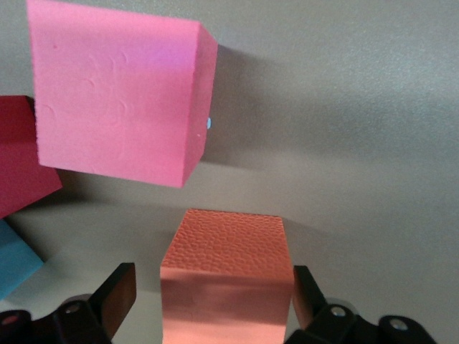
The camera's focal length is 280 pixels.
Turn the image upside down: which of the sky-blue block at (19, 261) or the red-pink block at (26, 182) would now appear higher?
the sky-blue block

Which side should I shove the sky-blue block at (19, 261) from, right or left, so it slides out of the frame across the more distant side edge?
left

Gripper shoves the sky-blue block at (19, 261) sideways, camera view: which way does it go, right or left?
left

